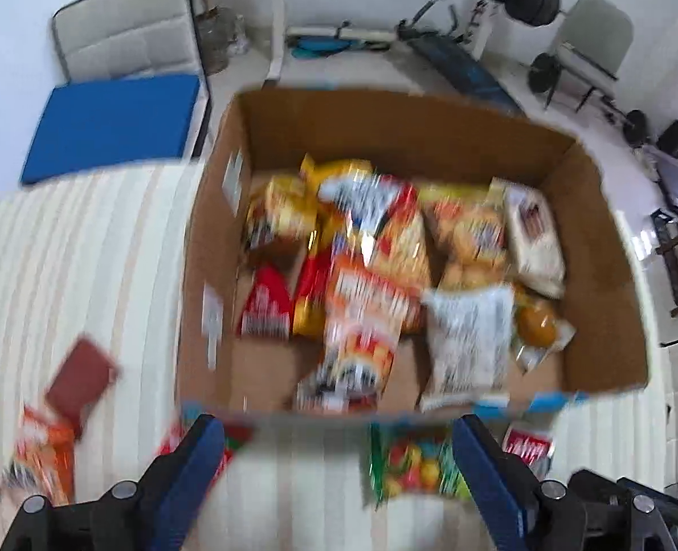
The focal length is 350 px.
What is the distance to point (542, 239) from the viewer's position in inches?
12.16

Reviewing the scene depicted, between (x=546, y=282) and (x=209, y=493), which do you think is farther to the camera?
(x=546, y=282)

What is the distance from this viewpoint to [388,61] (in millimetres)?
1700

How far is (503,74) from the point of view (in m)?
1.78

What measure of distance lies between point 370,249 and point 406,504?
0.21 metres

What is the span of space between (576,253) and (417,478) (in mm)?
259

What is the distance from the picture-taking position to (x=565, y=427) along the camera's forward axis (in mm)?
275

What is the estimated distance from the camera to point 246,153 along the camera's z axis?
0.30m

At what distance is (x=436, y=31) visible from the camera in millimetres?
1536

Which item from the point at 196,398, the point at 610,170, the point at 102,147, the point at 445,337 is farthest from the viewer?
the point at 610,170

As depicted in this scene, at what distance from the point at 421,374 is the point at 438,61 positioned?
1632mm

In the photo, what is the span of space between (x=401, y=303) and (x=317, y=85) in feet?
0.61

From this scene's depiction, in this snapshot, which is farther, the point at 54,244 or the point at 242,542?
the point at 54,244

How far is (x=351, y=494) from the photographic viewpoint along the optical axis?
0.24 meters

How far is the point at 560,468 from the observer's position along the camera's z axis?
25.7cm

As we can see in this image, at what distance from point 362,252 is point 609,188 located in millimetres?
1995

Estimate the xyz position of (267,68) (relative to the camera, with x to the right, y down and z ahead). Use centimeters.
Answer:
(-37.1, -111.9, 161.3)

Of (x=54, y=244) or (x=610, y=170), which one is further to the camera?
(x=610, y=170)

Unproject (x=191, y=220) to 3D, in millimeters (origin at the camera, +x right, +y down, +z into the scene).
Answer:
(-91, -36, 203)

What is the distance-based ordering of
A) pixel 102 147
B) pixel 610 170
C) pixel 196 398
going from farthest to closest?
pixel 610 170
pixel 102 147
pixel 196 398

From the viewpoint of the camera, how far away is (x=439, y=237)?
30.5cm

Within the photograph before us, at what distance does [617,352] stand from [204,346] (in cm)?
32.6

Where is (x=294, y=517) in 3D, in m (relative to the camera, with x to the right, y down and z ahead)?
(-0.035, 0.190, 0.228)
